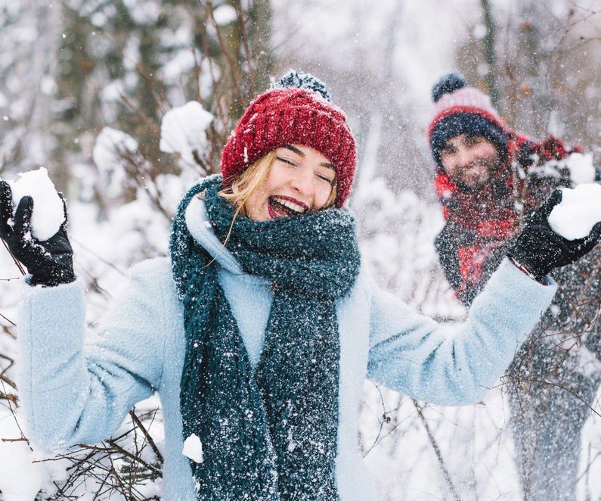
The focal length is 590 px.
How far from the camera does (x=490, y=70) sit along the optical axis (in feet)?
9.48

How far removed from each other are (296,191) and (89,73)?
3980 millimetres

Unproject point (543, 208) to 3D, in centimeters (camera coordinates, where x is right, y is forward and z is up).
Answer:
(57, 137, 10)

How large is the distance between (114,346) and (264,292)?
38cm

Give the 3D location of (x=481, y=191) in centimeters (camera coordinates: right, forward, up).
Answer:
(76, 246, 24)

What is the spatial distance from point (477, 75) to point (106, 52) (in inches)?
306

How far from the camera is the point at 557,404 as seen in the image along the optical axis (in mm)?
2479

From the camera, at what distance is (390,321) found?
1.57 meters

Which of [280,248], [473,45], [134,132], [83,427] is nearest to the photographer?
[83,427]

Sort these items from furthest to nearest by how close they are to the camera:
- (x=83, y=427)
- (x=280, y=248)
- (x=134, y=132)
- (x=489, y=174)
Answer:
(x=134, y=132) > (x=489, y=174) > (x=280, y=248) > (x=83, y=427)

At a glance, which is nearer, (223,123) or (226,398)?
(226,398)

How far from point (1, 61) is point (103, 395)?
1019cm

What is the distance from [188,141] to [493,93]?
1.43 meters

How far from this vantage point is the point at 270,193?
1.53 m

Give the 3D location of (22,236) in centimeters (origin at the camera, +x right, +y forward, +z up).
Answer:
(-50, 105, 2)

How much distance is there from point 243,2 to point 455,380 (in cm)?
217

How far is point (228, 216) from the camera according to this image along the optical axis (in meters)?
1.42

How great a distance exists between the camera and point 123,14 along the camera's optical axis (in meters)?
8.88

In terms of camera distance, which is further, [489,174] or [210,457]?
[489,174]

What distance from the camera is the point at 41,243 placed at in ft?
3.55

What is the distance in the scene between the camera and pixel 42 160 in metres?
9.95

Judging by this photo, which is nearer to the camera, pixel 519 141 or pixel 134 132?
pixel 519 141

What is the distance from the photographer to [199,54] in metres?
3.75
